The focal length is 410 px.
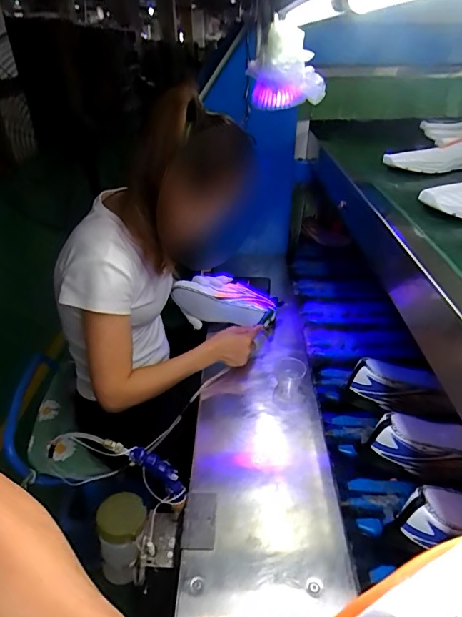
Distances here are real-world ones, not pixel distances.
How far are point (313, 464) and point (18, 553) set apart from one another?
0.523 metres

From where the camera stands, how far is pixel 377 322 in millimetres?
1047

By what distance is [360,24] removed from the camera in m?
0.750

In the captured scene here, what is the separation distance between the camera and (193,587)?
53.8cm

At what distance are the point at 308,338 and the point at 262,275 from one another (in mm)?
294

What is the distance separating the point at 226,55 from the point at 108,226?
0.601 m

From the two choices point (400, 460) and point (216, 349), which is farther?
point (216, 349)

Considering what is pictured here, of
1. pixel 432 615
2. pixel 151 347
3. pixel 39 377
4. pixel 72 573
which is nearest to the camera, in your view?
pixel 432 615

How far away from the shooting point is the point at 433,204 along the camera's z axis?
59.7cm

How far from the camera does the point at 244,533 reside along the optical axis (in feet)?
1.940

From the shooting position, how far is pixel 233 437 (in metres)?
0.769

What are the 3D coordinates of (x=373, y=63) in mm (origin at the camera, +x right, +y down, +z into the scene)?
(301, -518, 860)

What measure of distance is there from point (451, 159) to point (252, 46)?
47.1cm

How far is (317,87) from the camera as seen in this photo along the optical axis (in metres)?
0.628

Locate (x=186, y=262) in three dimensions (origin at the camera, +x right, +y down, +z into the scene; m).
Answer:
(-0.081, -0.083, 0.731)

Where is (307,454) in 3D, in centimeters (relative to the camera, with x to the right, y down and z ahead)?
(13.7, 26.2, 72.9)

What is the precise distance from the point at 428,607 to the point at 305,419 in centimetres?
59.5

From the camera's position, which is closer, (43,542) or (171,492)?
(43,542)

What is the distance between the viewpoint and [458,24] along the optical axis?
2.162 feet

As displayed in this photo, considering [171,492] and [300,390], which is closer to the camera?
[171,492]

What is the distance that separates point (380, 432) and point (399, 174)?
18.55 inches

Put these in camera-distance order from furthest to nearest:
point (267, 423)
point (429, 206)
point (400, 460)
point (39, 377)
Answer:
1. point (39, 377)
2. point (267, 423)
3. point (400, 460)
4. point (429, 206)

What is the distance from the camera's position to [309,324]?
3.607 feet
